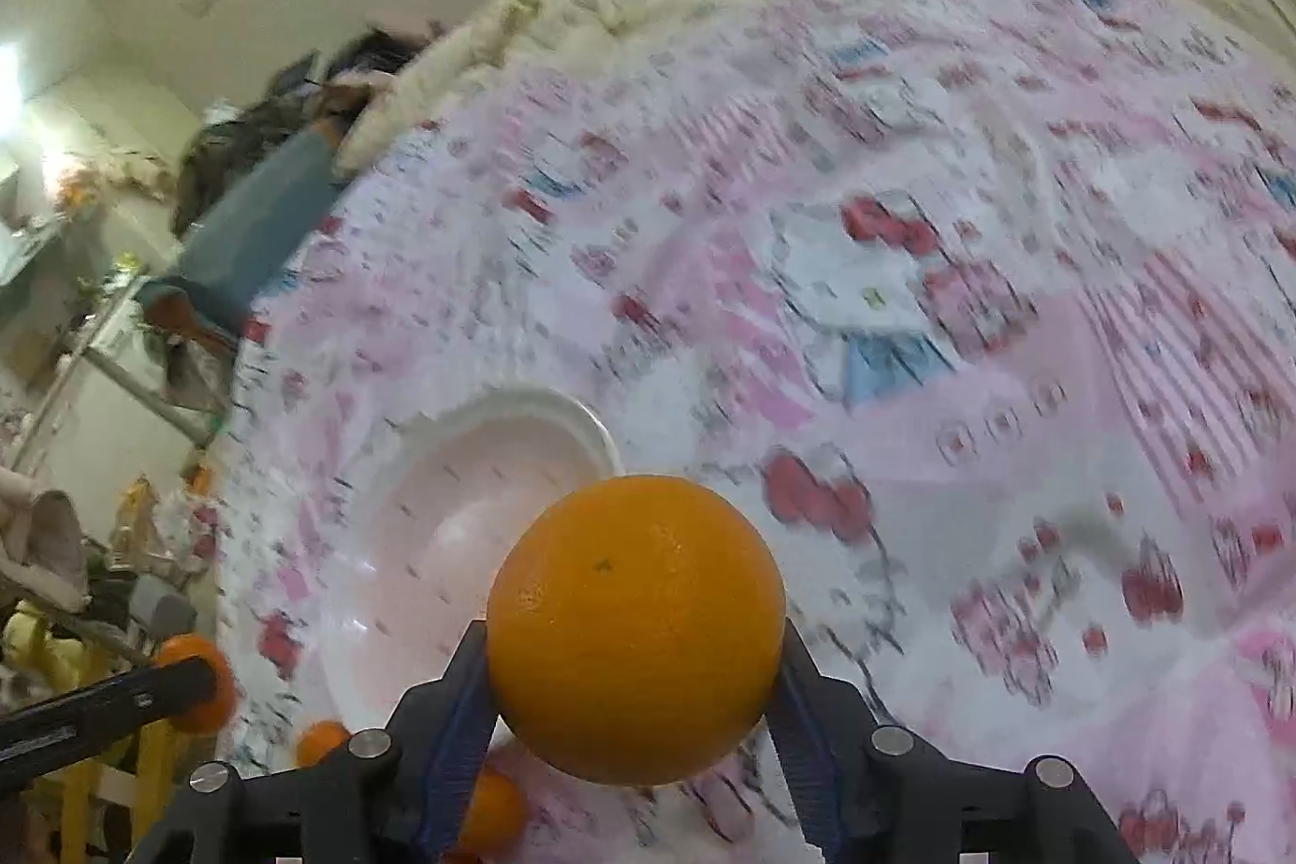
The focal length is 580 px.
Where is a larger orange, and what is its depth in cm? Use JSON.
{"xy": [634, 612], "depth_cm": 9.0}
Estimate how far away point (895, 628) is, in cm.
18.3
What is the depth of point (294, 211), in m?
0.582
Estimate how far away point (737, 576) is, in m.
0.095
